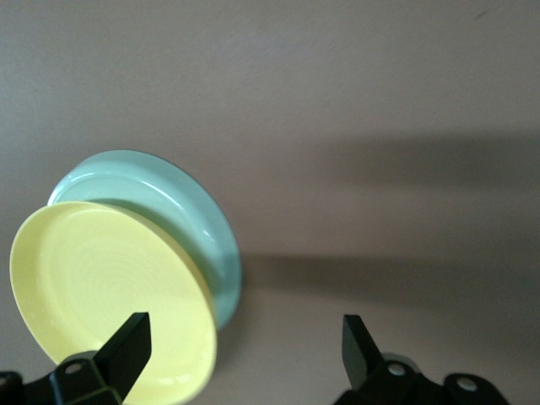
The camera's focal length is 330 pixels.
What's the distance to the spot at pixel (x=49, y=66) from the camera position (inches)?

9.5

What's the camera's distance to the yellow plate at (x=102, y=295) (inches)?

10.8

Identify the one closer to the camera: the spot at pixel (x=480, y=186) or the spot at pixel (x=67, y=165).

spot at pixel (x=480, y=186)

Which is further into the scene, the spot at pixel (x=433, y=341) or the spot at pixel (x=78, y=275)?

spot at pixel (x=78, y=275)

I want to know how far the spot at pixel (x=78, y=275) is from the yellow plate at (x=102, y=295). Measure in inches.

1.1

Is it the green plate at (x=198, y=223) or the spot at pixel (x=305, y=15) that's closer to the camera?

spot at pixel (x=305, y=15)

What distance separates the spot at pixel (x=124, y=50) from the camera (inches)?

8.7

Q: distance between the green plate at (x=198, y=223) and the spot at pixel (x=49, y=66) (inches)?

6.4

